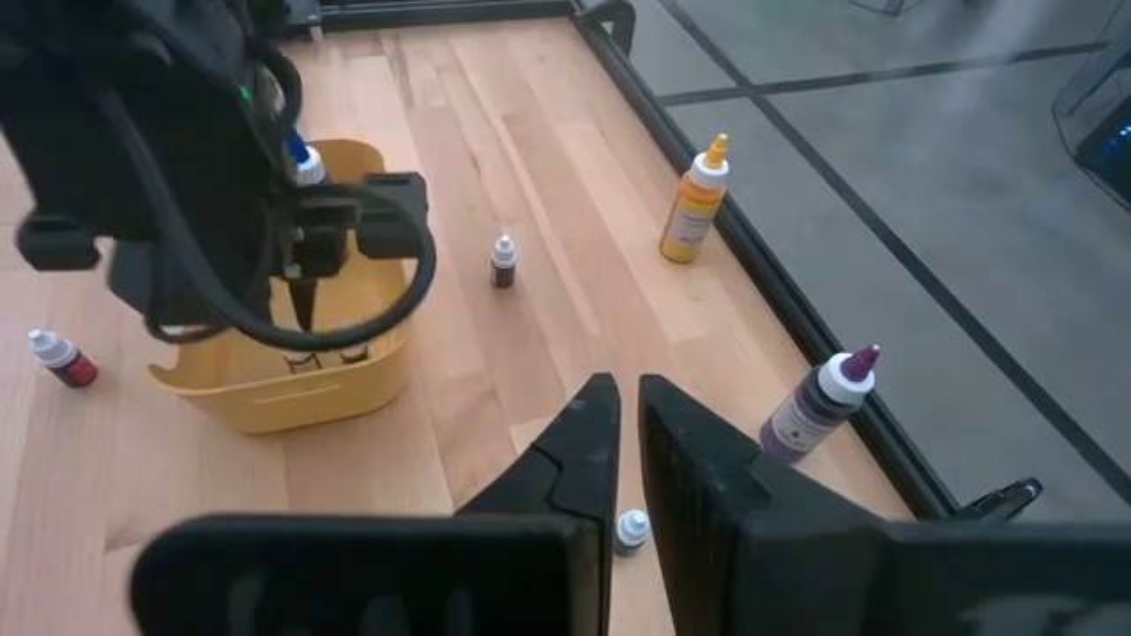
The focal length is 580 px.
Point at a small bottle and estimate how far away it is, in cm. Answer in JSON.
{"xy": [57, 352], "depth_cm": 34.6}
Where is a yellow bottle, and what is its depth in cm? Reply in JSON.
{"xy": [697, 204], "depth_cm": 45.1}
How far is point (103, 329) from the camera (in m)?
0.394
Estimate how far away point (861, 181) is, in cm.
198.1
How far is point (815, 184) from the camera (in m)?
1.938
